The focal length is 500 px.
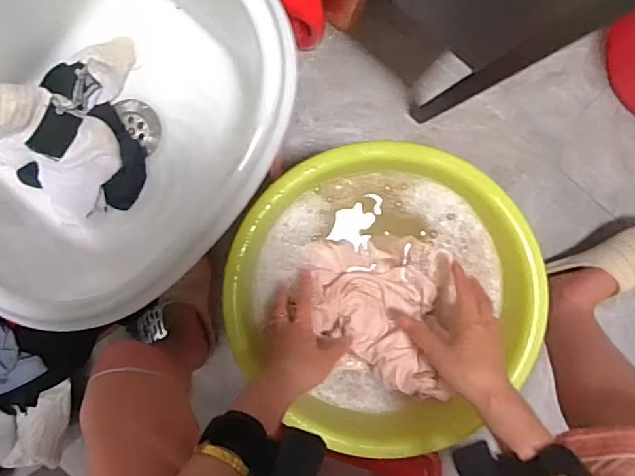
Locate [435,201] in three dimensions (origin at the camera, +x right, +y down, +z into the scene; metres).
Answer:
(0.132, -0.043, 0.615)

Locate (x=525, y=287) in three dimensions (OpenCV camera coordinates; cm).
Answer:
(22.3, 5.5, 60.2)

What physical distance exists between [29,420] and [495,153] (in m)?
0.85

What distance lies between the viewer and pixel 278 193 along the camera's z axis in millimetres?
565

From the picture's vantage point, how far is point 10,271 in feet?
2.13

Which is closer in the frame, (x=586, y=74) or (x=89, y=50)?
(x=89, y=50)

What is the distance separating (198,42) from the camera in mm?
633

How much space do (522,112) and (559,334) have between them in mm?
382

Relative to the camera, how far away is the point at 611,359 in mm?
718

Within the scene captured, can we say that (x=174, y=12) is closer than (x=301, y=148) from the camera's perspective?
Yes

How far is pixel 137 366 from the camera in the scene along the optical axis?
0.48 m

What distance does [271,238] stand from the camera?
0.60 meters

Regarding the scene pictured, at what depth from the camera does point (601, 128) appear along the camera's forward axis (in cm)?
93.3

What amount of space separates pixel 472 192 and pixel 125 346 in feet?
1.38

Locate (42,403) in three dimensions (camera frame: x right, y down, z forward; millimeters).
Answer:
(-376, 227, 623)

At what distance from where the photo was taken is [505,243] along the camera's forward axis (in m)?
0.61

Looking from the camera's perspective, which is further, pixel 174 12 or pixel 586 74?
pixel 586 74

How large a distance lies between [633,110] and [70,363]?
0.97 m

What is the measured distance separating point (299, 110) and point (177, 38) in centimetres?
29.6

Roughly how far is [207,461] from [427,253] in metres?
0.36

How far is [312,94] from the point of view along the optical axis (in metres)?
0.89
